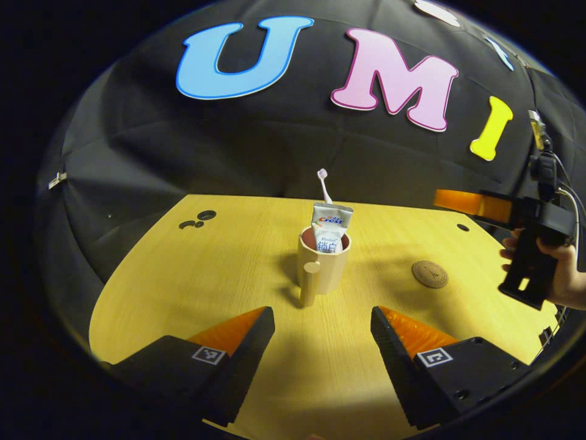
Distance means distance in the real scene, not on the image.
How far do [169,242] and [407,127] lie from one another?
2.190ft

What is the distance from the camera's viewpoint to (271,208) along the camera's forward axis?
1.798ft

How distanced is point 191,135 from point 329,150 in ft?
1.25

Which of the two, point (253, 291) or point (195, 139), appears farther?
point (195, 139)

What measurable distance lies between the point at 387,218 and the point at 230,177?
48.6cm

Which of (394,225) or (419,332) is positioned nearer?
(419,332)

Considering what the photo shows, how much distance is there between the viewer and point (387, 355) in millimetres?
79

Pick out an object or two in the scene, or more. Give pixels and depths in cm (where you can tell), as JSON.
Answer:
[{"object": "cup", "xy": [321, 264]}, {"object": "toothbrush", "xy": [321, 176]}, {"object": "coaster", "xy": [430, 273], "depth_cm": 31.7}]

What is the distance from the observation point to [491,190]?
0.47 m

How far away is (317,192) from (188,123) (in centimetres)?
44.2

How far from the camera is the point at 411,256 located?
370 millimetres

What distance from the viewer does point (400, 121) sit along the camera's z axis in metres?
0.39

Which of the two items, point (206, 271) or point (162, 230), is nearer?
point (206, 271)

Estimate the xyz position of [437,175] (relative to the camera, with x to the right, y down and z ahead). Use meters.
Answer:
(0.454, -0.170, 0.484)

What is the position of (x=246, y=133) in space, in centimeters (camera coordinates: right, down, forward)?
(-12.5, -24.7, 44.6)

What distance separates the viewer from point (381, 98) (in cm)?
35.0

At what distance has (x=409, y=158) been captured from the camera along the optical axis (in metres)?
0.46

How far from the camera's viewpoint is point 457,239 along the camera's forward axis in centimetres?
42.7
